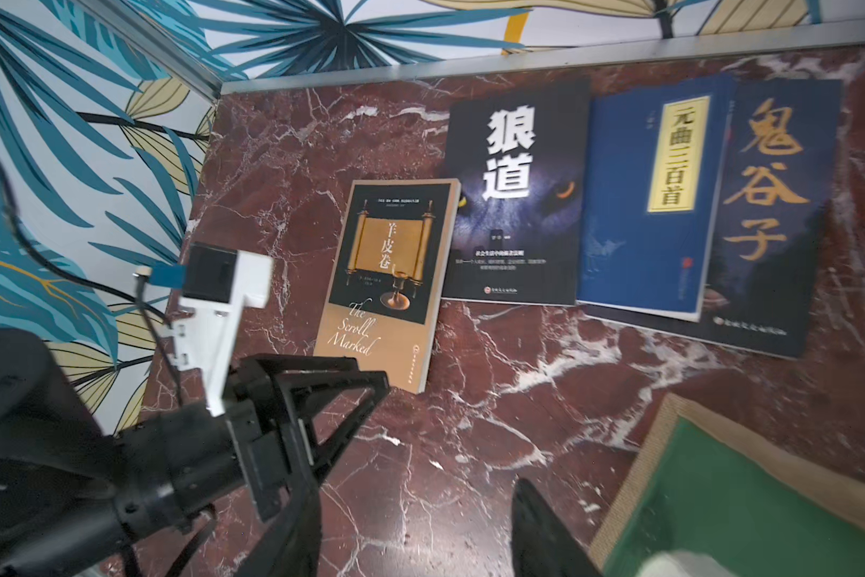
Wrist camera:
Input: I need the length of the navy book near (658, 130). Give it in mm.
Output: approx. 185 millimeters
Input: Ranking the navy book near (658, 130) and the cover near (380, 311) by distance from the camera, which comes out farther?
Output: the cover
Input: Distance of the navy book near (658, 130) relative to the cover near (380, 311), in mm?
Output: approx. 303 millimeters
